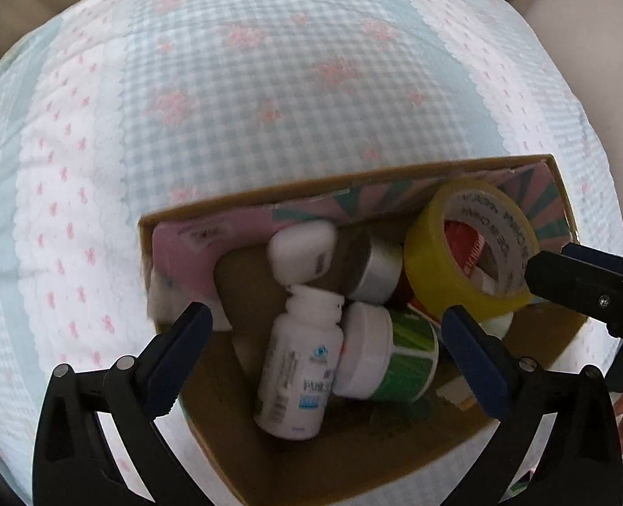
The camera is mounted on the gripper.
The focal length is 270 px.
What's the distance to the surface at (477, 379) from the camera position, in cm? 7.4
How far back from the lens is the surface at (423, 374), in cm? 15.3
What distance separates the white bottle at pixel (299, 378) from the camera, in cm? 15.5
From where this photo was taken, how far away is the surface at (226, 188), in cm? 20.6
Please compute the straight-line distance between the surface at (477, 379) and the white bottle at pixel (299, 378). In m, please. 0.108
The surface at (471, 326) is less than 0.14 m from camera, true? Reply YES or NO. YES
